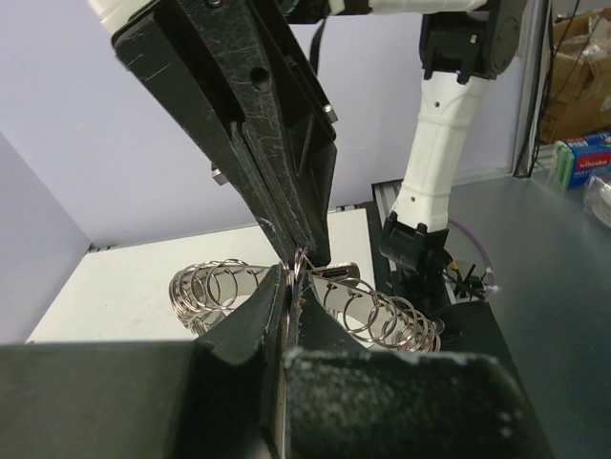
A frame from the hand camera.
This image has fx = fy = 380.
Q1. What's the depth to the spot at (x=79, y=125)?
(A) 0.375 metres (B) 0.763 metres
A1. B

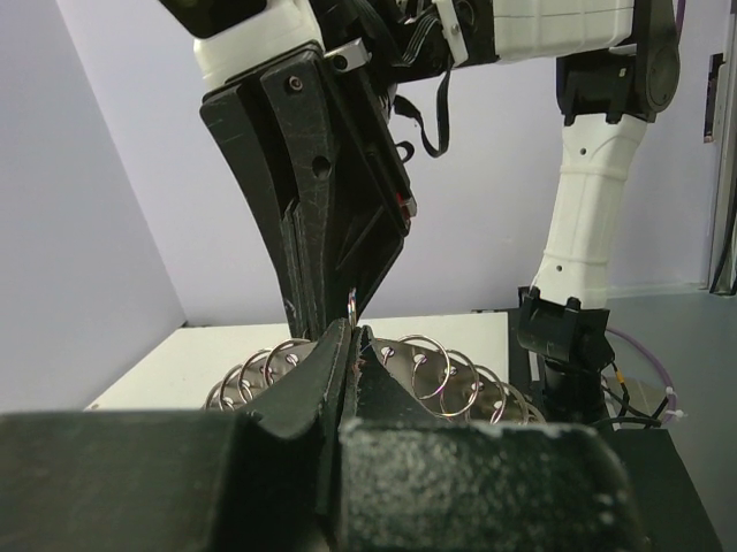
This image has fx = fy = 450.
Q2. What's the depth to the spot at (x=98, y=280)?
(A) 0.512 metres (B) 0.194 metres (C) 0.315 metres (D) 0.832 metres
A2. D

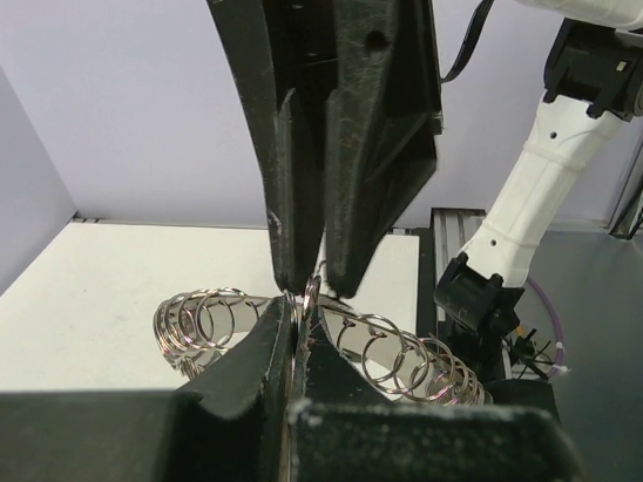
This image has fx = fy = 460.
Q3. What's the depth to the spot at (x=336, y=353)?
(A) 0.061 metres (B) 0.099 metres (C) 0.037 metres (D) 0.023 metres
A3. B

